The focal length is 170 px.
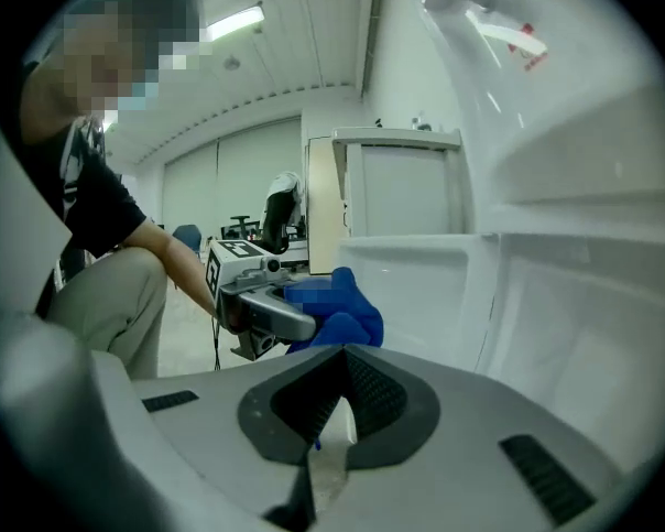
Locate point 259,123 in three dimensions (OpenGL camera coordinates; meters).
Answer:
(-1.162, 2.189, -2.019)

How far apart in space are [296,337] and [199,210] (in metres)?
3.364

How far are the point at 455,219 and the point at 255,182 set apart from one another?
258.5cm

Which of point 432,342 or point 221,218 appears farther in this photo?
point 221,218

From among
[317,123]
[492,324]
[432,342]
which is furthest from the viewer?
[317,123]

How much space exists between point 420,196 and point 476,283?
21.03 inches

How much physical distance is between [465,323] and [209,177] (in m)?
3.449

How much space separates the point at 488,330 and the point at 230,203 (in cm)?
302.9

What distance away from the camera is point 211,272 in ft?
0.619

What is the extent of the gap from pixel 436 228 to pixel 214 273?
2.283 ft

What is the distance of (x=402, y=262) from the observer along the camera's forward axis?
0.854ft

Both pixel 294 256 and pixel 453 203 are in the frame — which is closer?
pixel 453 203

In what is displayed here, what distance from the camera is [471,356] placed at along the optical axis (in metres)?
0.150

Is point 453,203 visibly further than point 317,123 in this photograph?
No

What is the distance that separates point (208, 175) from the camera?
2.279m

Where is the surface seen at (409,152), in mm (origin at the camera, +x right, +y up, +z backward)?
(290, 440, -531)

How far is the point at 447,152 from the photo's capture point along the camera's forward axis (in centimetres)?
49.9

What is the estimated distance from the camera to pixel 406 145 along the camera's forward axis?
1.701ft

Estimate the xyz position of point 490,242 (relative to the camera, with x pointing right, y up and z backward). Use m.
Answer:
(0.155, 0.023, -0.124)

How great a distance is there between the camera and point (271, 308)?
146mm

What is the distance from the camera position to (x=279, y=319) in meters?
0.143

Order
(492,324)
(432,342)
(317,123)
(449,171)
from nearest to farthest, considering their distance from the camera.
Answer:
(492,324) < (432,342) < (449,171) < (317,123)

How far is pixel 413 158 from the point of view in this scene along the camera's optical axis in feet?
1.753
